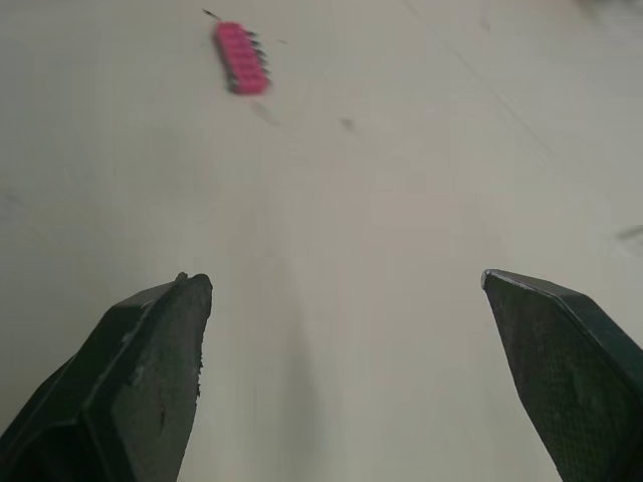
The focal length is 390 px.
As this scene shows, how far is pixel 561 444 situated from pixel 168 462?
0.226ft

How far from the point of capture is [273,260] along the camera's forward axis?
0.593 feet

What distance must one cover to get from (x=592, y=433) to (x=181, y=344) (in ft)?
0.24

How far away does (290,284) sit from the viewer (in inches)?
7.03

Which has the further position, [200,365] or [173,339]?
[200,365]

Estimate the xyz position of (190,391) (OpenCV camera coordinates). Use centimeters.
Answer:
(-2.8, 3.1, 8.2)

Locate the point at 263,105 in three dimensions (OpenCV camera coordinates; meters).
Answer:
(-0.035, -0.078, 0.222)

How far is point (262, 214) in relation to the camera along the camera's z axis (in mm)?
190

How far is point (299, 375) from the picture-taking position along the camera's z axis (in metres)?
0.16

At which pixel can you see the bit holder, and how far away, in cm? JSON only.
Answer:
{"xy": [241, 57], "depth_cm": 22.2}

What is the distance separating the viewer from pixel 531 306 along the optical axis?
7.8 cm

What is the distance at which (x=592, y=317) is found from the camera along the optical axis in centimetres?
6.5

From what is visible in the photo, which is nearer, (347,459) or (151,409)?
(151,409)

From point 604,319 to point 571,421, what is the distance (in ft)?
0.06

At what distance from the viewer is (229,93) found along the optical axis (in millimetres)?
217

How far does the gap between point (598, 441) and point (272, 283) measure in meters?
0.13

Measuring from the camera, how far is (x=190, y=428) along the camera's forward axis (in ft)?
0.27
